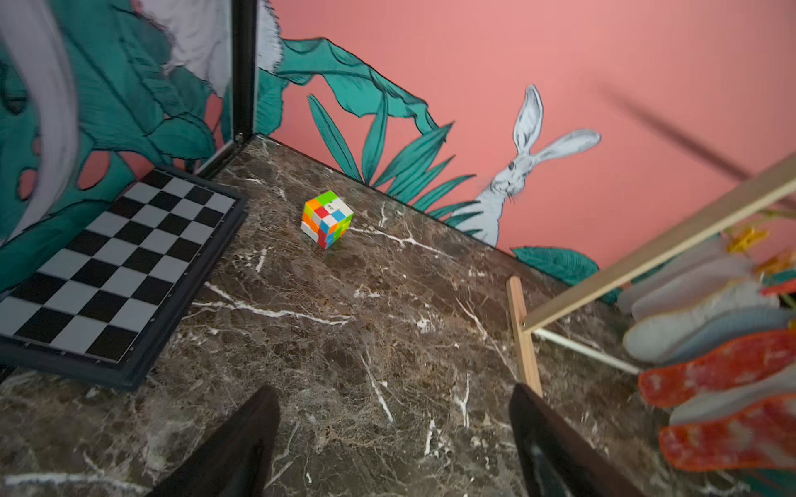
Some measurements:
Find: distance between gripper tips and the chessboard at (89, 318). Give it in inches.

13.1

What is the distance that the fingertips are from the colour cube in inches?

14.1

